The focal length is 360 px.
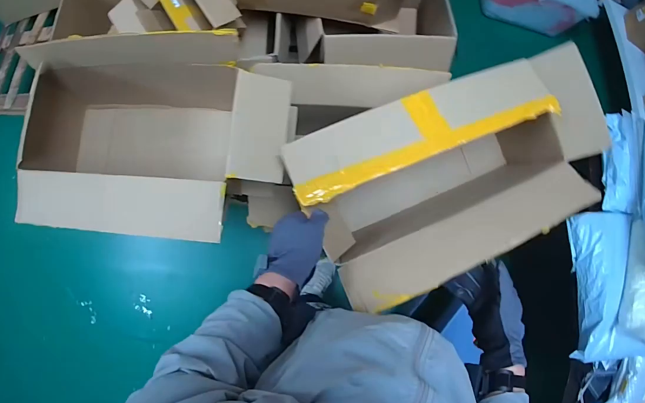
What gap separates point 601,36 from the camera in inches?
58.76

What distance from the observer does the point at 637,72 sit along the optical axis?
1274mm

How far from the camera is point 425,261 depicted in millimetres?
585

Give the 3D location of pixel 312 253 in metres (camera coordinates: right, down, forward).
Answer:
(-0.017, 0.084, 0.587)

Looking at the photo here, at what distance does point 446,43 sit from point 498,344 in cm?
83.3

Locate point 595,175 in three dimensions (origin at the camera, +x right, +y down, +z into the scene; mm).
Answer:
(750, -79, 789)

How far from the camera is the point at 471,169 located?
2.902 ft

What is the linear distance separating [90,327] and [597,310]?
1979 mm

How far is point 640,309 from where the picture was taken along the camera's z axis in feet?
1.99

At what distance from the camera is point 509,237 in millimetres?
554

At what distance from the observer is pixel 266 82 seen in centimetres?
71.6

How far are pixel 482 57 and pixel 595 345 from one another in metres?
1.56

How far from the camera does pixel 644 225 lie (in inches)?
26.73

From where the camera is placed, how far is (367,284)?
600mm

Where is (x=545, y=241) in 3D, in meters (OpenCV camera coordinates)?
(0.650, 0.113, 0.907)
